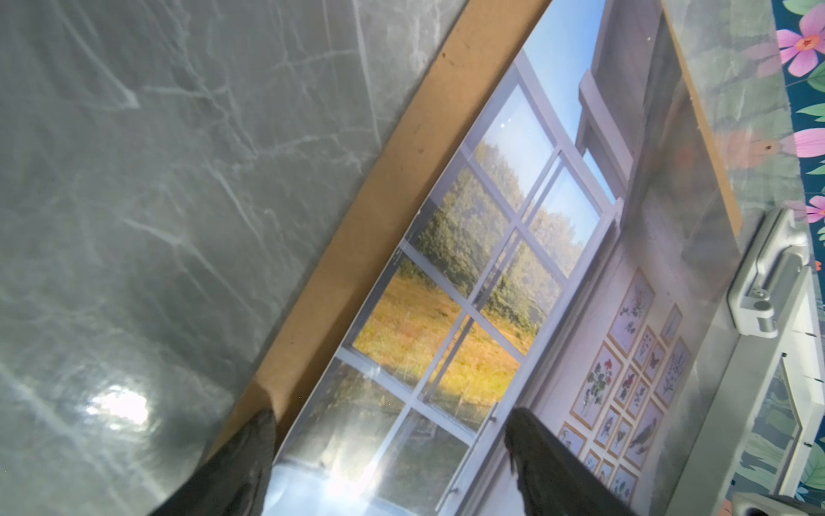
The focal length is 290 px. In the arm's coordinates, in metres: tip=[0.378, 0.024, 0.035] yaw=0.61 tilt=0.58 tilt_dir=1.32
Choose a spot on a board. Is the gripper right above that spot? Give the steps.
Board: pixel (357, 224)
Going straight down, the gripper lands at: (369, 392)
Gap right in the image ~ -0.005 m
Gap up in the image ~ 0.062 m
Image right, in the arm's axes = (cos(yaw), sin(yaw)) = (cos(0.61), sin(0.61)) = (0.820, 0.573)
Image up, in the arm's axes = (-sin(yaw), cos(yaw)) = (-0.573, 0.820)
Move = gap right * image right + gap up * image up = -0.005 * (0.820, 0.573) + 0.062 * (-0.573, 0.820) = (-0.040, 0.048) m
Target = tip + move = (0.378, 0.024) + (-0.040, 0.048) = (0.338, 0.072) m
Distance to move = sqrt((-0.040)**2 + 0.048**2) = 0.062 m
Lined up (within 0.02 m)? 0.062 >= 0.02, so no
